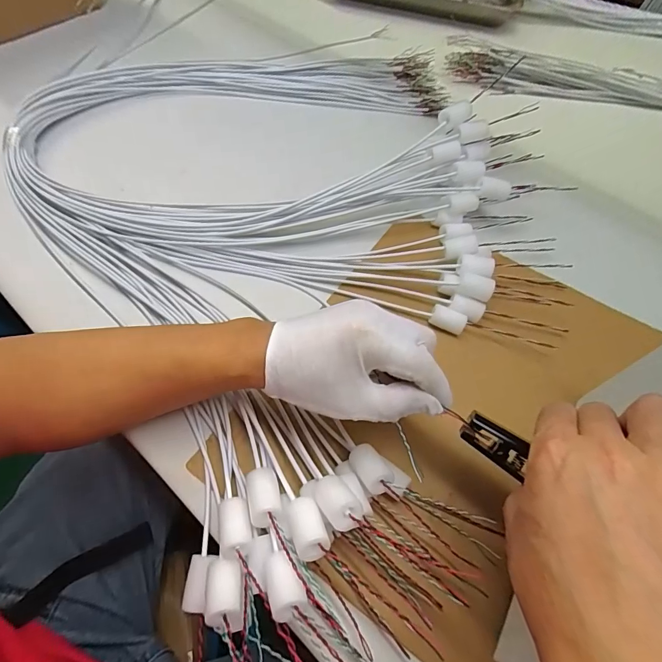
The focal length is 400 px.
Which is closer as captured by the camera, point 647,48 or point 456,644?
point 456,644

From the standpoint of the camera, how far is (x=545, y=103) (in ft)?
2.199

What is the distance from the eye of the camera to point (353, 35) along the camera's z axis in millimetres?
721

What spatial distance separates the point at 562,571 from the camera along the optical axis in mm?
167

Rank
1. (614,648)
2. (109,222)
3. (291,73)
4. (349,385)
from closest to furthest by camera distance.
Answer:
(614,648) → (349,385) → (109,222) → (291,73)

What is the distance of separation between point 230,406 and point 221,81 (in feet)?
1.681

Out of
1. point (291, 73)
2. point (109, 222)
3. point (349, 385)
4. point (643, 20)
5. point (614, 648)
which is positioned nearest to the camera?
point (614, 648)

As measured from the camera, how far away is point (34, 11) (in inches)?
30.20

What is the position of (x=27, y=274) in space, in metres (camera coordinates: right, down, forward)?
(-0.352, -0.065, 0.469)

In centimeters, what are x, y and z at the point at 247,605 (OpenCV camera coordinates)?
(-5.6, 18.5, 27.3)

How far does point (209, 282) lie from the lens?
0.431 metres

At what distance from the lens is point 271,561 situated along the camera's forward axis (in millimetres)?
255

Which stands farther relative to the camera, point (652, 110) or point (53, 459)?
point (652, 110)

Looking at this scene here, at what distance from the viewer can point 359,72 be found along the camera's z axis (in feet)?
2.082

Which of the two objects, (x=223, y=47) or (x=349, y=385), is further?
(x=223, y=47)

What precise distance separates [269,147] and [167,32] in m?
0.291

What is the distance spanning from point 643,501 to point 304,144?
2.065ft

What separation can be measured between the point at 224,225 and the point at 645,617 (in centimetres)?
43.9

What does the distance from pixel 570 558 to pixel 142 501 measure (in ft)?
1.460

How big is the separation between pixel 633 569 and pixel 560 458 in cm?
5.0

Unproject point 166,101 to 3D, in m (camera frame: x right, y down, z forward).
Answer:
(-0.242, -0.337, 0.596)

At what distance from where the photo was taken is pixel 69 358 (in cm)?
29.5

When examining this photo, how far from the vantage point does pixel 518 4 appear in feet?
2.531
